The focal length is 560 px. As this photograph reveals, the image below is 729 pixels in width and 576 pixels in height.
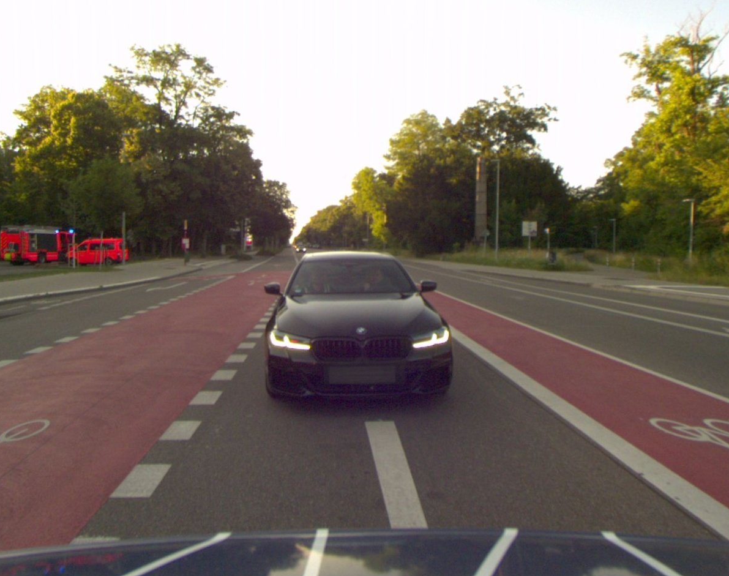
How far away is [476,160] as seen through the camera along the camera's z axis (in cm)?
6843

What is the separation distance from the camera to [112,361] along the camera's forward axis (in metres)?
8.05

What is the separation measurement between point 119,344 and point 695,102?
50.9m

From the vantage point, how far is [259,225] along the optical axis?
77.3m

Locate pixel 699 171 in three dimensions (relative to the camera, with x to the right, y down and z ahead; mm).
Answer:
(20442, -7314, 35705)

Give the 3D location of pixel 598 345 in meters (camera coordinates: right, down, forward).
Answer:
(3.87, 0.94, 9.83)

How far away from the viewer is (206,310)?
1404cm

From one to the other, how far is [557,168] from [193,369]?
64.8 metres

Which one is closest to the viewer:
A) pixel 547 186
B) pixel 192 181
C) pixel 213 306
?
pixel 213 306

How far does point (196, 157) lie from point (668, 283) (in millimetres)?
40761

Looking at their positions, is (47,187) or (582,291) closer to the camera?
(582,291)

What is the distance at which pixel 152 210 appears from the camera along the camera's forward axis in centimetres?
5107

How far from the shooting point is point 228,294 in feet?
60.7

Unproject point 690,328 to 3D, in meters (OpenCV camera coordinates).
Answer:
(6.77, 0.80, 12.38)

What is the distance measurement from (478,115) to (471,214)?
12012 mm

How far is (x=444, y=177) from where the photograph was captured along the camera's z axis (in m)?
66.9

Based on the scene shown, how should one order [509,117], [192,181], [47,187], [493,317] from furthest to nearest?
[509,117] > [47,187] > [192,181] > [493,317]

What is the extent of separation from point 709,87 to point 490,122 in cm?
2312

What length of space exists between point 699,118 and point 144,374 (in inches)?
2105

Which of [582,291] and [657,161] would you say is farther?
[657,161]

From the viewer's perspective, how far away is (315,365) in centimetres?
498

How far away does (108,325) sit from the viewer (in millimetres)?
11855

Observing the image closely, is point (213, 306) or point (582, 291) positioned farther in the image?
point (582, 291)
